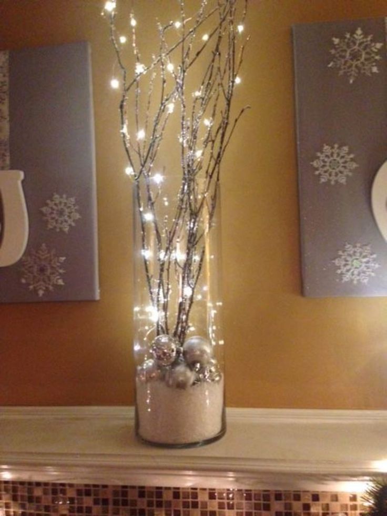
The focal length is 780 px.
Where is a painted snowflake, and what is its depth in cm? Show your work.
Position in the image: (355, 54)
Edges: (333, 57), (378, 51)
Apparent span = sqrt((378 - 333)^2 + (57 - 51)^2) = 45 px
Physical span: about 8.2 cm
Distance from the camera = focal length * physical span / apparent span = 780 * 8.2 / 45 = 142.1 cm
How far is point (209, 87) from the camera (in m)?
1.423
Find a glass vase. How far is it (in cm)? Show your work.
Position in the image: (177, 311)
Edges: (175, 178), (181, 445)
Apparent span = sqrt((181 - 175)^2 + (445 - 178)^2) = 267 px
Physical span: about 45.9 cm
Distance from the camera = focal length * physical span / apparent span = 780 * 45.9 / 267 = 134.1 cm
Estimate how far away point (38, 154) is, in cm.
148.5
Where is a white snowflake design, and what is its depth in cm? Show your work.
Position in the image: (42, 270)
Edges: (38, 295), (45, 244)
Apparent span = sqrt((45 - 38)^2 + (295 - 244)^2) = 51 px
Physical span: about 9.8 cm
Distance from the camera = focal length * physical span / apparent span = 780 * 9.8 / 51 = 149.9 cm
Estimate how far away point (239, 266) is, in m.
1.446
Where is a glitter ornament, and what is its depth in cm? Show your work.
Position in the image: (164, 349)
Edges: (164, 335), (165, 365)
Apparent span = sqrt((165 - 164)^2 + (365 - 335)^2) = 30 px
Physical span: about 4.9 cm
Distance from the camera = focal length * physical span / apparent span = 780 * 4.9 / 30 = 127.4 cm
